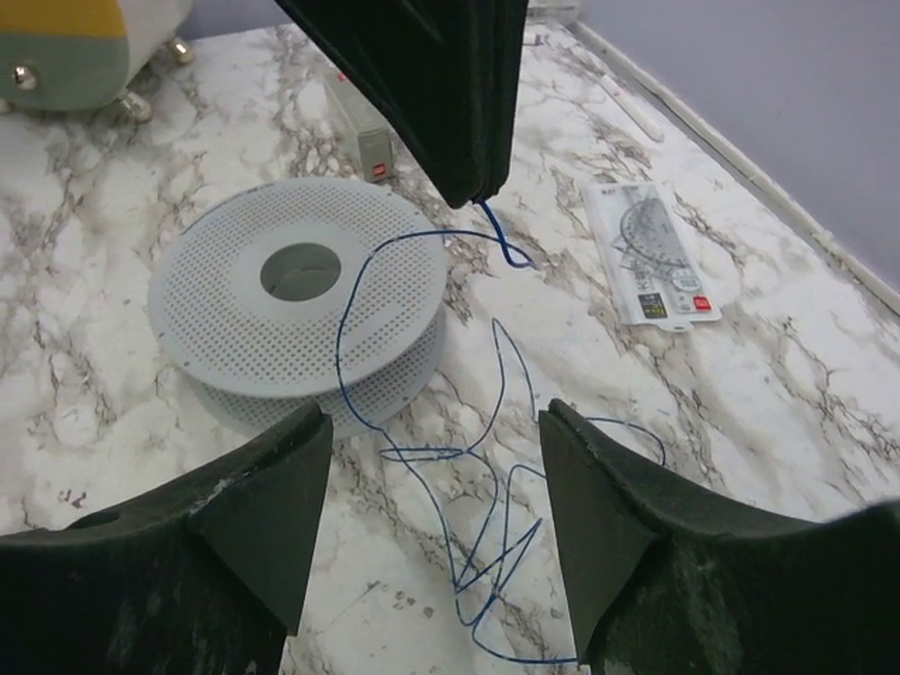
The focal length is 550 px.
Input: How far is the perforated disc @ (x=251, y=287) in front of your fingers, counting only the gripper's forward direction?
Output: 18.2 cm
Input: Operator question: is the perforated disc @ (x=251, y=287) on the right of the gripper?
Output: no
